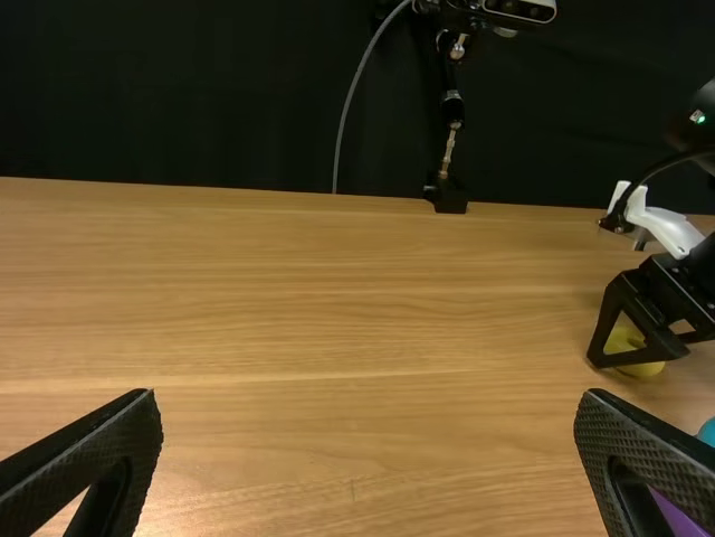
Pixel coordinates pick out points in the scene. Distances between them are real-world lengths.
The segment joining the spot at pixel 62,76 and the spot at pixel 411,348 has a length of 558 mm.
Straight-line distance, the spot at pixel 465,318 to the spot at pixel 267,41: 437 mm.
Along the camera's viewing axis, the spot at pixel 267,41 is 568 mm out.
Judging by eye, the spot at pixel 411,348 is 358 mm from the camera.
